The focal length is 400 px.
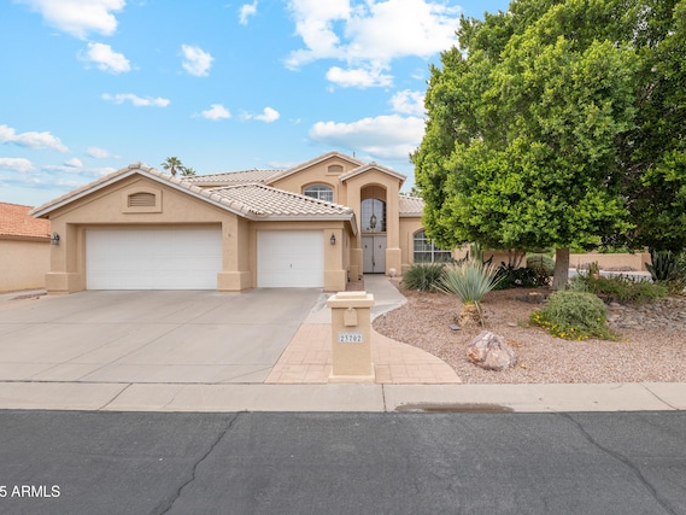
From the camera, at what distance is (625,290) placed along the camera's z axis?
10.4 m

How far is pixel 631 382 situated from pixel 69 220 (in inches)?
651

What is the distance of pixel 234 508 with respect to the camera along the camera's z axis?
2908mm

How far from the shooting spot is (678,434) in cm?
380

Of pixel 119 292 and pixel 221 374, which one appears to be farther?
pixel 119 292

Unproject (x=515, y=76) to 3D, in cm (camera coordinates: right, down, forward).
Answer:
(387, -405, 875)

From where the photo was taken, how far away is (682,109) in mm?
7601

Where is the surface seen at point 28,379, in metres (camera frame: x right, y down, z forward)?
(-4.33, 1.68, 5.66)

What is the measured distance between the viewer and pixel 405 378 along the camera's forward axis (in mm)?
5526

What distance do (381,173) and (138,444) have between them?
1942 centimetres

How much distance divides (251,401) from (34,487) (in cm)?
210

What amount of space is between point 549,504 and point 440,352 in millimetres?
3793

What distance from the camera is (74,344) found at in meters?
7.46

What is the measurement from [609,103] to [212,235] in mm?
12254

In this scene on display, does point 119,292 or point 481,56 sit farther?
point 119,292

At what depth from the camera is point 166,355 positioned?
6.72 m

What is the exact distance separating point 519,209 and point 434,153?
14.1 ft

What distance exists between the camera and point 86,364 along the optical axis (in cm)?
626

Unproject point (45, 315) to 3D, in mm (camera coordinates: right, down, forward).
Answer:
(-7442, 1451, 10265)

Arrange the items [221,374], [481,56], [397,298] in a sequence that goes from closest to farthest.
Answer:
1. [221,374]
2. [481,56]
3. [397,298]

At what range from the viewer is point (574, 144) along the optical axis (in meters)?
8.09

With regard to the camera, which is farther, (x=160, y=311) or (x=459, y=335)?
(x=160, y=311)

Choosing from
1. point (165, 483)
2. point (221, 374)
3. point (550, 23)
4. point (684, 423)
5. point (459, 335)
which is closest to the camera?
point (165, 483)
